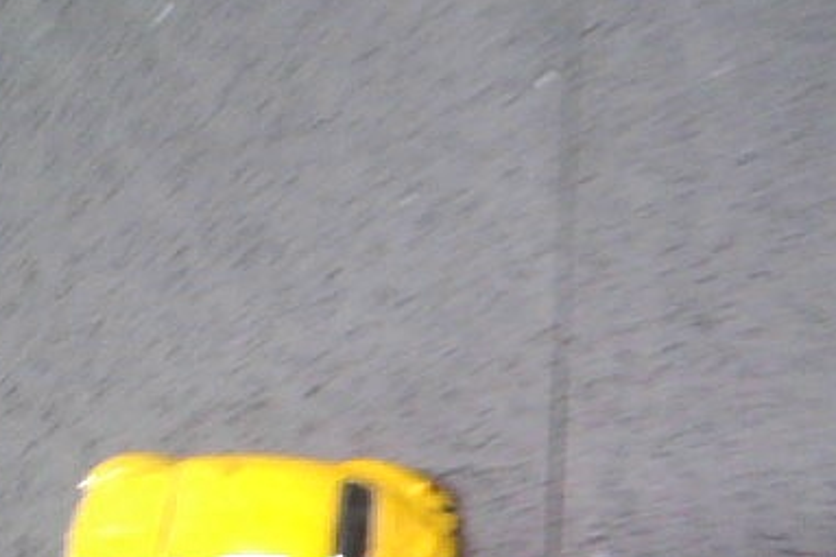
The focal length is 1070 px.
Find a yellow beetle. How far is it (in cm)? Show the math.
Location: (212, 540)
Edge pixels: (65, 539), (458, 547)
Apparent span = sqrt((458 - 65)**2 + (547 - 539)**2) = 393 px
Physical span ~ 10.6 cm
Depth = focal length * physical span / apparent span = 1070 * 10.6 / 393 = 28.9 cm
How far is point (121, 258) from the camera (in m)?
0.357
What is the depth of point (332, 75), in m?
0.382
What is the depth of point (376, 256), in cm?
34.6
